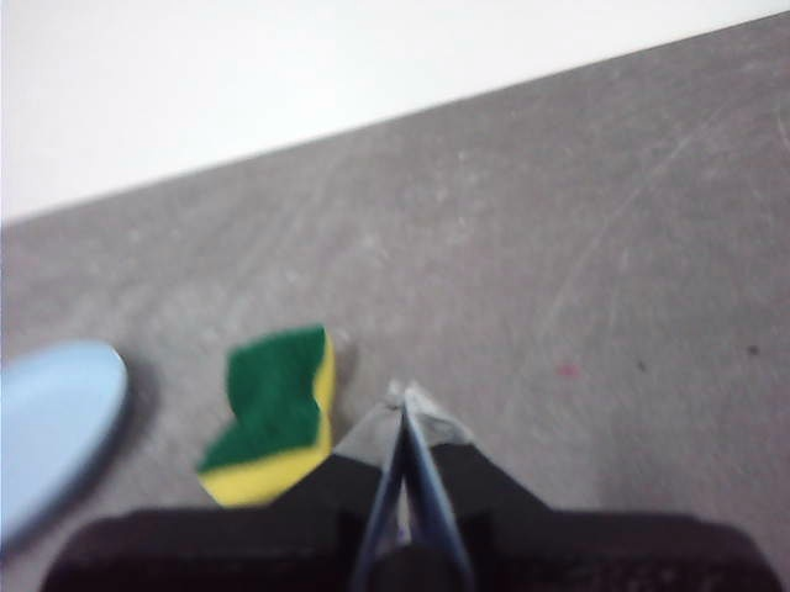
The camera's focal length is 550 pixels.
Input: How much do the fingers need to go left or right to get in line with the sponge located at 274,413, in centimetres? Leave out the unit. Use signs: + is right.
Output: -7.1
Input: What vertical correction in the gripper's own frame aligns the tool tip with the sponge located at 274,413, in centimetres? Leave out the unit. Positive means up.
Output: -10.0
